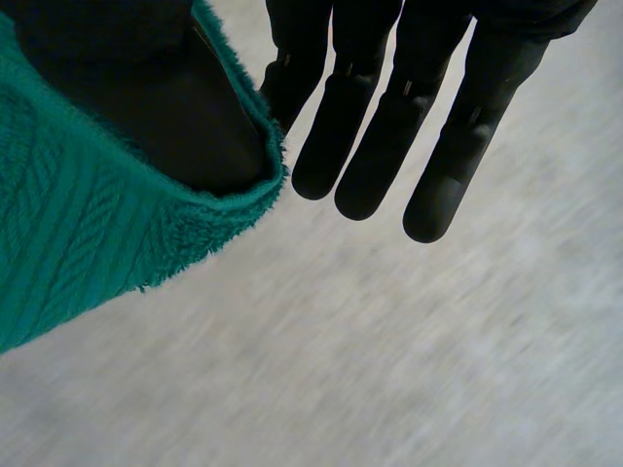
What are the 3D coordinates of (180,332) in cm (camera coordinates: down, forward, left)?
(13.8, 51.9, 17.3)

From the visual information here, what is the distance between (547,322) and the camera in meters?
0.705

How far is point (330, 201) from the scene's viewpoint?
0.603 metres

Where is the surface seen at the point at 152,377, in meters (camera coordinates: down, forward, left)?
(0.195, 0.503, 0.206)

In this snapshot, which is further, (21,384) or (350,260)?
(350,260)

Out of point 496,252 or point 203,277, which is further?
point 496,252

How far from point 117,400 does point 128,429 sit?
40 mm

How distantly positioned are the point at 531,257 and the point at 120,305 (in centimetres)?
69.6

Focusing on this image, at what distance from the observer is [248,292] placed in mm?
551

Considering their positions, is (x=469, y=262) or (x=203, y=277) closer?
(x=203, y=277)

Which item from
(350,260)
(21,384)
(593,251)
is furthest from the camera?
(593,251)

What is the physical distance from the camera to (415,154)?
66.3cm

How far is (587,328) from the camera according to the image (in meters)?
0.733

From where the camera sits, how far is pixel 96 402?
0.482 m

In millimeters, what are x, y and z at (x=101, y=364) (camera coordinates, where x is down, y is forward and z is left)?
(172, 488, 265)

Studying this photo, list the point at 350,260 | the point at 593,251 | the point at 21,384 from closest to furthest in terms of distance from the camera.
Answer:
the point at 21,384, the point at 350,260, the point at 593,251

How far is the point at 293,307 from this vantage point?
568 millimetres

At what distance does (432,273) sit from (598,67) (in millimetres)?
622

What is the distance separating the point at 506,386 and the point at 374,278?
31.5cm

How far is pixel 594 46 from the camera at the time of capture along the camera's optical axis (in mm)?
824

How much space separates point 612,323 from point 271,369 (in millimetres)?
691

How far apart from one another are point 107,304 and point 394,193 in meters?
0.458

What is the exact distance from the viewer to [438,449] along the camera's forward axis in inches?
24.09
